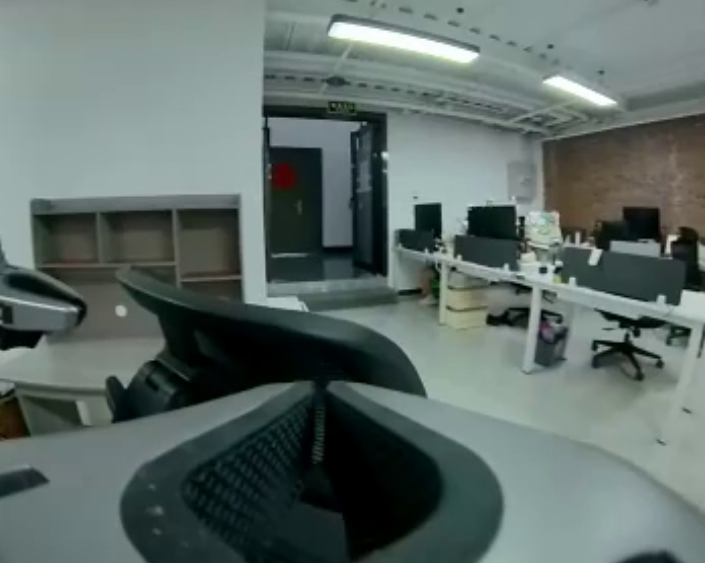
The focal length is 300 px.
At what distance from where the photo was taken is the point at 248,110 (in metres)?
1.15

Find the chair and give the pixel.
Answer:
(270,335)

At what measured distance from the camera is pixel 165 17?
91.2 cm

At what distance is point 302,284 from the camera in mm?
4158

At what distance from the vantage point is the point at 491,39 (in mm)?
2361

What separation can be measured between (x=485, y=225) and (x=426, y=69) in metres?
1.91

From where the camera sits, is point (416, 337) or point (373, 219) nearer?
point (416, 337)

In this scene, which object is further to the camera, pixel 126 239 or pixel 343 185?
pixel 343 185

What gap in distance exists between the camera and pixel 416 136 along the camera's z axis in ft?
14.17

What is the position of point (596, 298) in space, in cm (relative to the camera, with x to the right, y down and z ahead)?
(154.0, 15.1, 171.1)

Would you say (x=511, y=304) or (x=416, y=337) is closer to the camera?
(x=416, y=337)

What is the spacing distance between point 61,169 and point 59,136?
0.496 feet

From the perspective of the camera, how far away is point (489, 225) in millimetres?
2751

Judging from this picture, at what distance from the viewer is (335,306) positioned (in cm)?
408.9

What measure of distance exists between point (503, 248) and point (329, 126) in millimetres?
3123

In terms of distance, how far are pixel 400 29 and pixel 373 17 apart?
55.9 centimetres

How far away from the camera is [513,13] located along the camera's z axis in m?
1.90

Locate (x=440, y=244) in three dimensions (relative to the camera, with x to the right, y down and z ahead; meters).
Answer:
(1.042, -0.426, 3.558)
